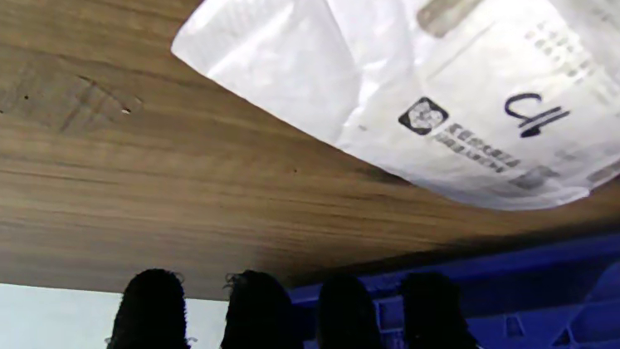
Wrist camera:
Question: Check whether the distance from the camera to pixel (x=443, y=230) exceeds 18 in.
Answer: no

Question: Camera-to-pixel (x=583, y=289) range?
Answer: about 7.5 in

Question: How far back from the lens is pixel (x=213, y=252)?
Answer: about 10.0 in

Question: which one is more distant pixel (x=111, y=110) or pixel (x=515, y=261)
Answer: pixel (x=515, y=261)

